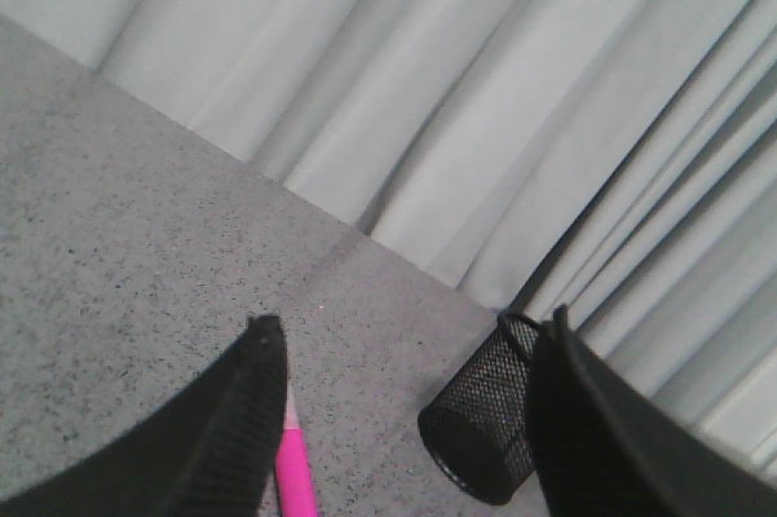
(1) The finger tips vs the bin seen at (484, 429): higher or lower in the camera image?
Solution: higher
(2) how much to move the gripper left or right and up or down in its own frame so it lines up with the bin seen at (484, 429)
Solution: right by 0.049 m / down by 0.228 m
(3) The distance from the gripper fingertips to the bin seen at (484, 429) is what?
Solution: 0.334 m
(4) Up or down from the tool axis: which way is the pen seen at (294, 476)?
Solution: down
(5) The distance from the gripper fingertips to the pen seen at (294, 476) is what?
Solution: 0.230 m
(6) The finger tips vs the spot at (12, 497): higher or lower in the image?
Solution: higher
